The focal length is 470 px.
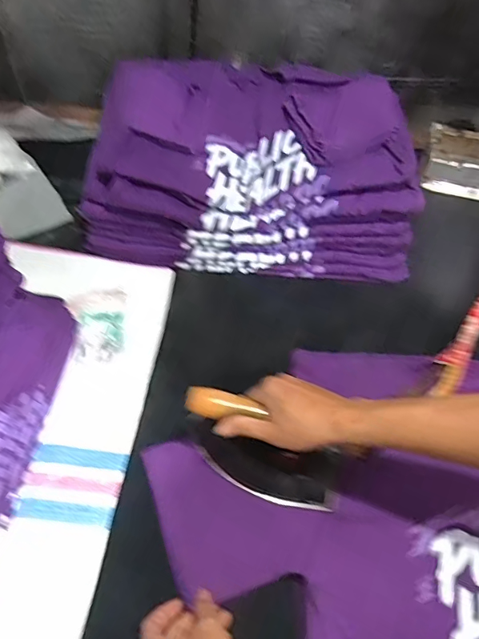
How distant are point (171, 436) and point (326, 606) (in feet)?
0.875

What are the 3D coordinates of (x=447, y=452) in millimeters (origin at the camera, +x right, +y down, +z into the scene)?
(190, 122, 425)

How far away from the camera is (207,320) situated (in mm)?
705

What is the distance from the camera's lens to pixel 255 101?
2.751 ft

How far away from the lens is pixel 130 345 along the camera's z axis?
701 millimetres

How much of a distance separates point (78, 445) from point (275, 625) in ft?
1.064

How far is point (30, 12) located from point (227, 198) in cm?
85.6

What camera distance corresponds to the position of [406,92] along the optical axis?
1.289 meters

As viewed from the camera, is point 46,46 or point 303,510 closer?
point 303,510

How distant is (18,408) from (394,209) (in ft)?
1.972

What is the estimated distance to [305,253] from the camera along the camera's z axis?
0.783 metres

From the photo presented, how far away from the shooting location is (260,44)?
127.2cm

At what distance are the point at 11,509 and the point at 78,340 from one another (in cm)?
24.3

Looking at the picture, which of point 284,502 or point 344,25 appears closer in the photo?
point 284,502

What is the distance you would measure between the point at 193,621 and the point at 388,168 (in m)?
0.648

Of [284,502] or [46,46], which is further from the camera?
[46,46]

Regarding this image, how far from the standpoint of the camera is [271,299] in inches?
29.65

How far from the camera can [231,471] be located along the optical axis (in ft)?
1.949

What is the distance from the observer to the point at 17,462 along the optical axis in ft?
1.820

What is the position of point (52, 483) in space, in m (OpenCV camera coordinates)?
(-0.236, 0.206, 0.586)

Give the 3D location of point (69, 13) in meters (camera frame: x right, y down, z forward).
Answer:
(-0.425, -0.765, 1.161)

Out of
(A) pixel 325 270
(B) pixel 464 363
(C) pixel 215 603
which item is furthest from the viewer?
(A) pixel 325 270

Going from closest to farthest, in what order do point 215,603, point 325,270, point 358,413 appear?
point 358,413 < point 215,603 < point 325,270
